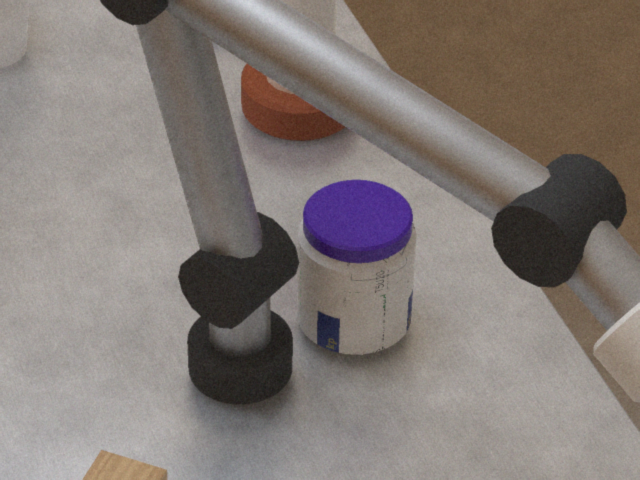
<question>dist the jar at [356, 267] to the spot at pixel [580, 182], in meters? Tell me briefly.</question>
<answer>Looks like 0.25 meters.</answer>
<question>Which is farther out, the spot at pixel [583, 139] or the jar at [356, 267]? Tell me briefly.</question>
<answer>The spot at pixel [583, 139] is the farther one.</answer>
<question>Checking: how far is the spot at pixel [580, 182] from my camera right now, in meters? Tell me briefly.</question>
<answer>I'd estimate 1.12 meters.</answer>
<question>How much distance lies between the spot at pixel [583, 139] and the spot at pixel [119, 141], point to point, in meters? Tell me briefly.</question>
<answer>1.45 meters</answer>
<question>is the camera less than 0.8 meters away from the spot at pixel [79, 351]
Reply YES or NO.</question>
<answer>NO</answer>
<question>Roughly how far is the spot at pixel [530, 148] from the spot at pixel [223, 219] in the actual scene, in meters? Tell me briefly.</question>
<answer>That's roughly 1.67 meters.</answer>
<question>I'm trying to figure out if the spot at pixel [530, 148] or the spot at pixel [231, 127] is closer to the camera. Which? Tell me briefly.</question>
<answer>The spot at pixel [231, 127].</answer>
